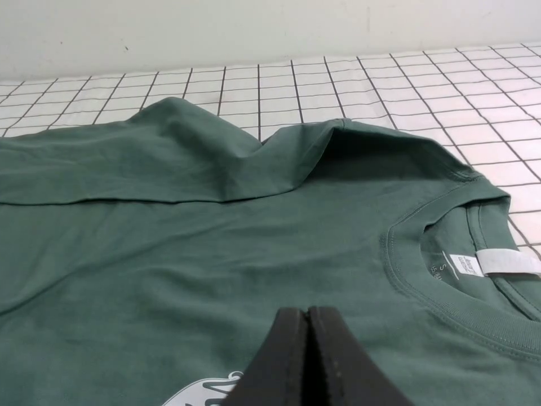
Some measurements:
- What depth does the camera see point (68, 309) at? [centimetres] Use a full sentence.
- The camera is separated from point (68, 309) by 34.5 centimeters.
- What depth does the camera see point (417, 117) at? [centimetres] Use a full sentence.
- The camera is separated from point (417, 117) by 54.7 centimeters.
- What depth does the camera see point (381, 296) at? [centimetres] Use a full sentence.
- The camera is separated from point (381, 296) by 32.8 centimeters.
